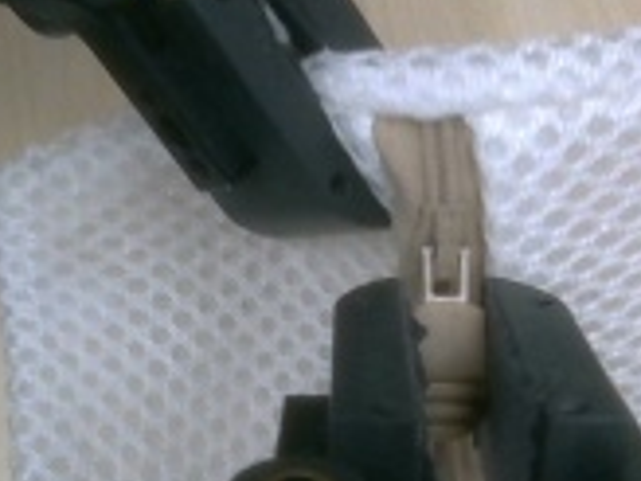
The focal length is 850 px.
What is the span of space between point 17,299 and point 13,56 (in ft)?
0.180

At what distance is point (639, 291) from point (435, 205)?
0.162 feet

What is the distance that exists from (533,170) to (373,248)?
0.087 feet

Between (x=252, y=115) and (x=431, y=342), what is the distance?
38 mm

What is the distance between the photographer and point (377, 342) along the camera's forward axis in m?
0.084

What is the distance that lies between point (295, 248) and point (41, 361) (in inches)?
1.77

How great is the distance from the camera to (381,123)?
0.338 ft

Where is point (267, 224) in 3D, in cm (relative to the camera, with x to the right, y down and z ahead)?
(-0.7, -0.2, 12.4)

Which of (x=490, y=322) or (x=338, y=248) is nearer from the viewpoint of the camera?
(x=490, y=322)

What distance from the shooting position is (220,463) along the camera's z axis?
5.02 inches

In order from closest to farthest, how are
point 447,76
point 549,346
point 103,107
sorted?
1. point 549,346
2. point 447,76
3. point 103,107

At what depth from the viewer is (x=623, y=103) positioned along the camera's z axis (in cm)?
13.0

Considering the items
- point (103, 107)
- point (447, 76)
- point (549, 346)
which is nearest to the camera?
point (549, 346)

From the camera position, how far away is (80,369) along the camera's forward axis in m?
0.137

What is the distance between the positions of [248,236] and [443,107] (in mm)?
44

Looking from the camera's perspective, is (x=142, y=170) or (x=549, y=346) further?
(x=142, y=170)

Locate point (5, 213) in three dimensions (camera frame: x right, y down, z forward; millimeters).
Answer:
(-52, -4, 144)

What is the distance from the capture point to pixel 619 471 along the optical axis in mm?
67

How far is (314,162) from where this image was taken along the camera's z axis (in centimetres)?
10.9

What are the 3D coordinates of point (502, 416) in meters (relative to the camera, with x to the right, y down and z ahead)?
(0.018, 0.017, 0.081)

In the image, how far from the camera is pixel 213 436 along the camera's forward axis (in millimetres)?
131

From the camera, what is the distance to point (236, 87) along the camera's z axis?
0.354 ft

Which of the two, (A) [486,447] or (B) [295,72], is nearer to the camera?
(A) [486,447]
